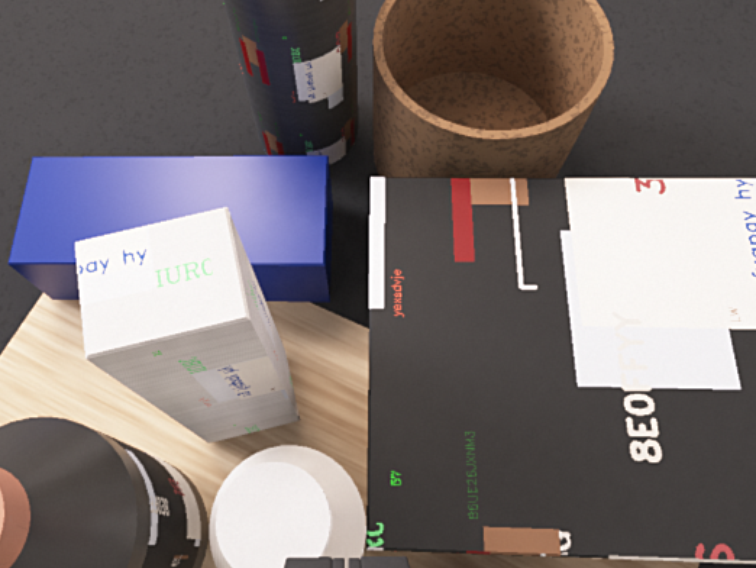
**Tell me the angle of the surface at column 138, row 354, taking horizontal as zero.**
~89°

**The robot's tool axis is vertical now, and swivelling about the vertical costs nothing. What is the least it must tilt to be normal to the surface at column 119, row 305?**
~0°

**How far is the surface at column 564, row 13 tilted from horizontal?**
~90°

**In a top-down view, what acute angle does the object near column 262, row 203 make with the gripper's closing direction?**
~2°

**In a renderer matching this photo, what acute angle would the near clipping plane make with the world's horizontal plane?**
~22°

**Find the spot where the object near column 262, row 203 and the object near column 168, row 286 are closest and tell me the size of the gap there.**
~0.024 meters

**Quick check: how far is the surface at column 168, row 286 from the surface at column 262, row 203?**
~0.122 meters

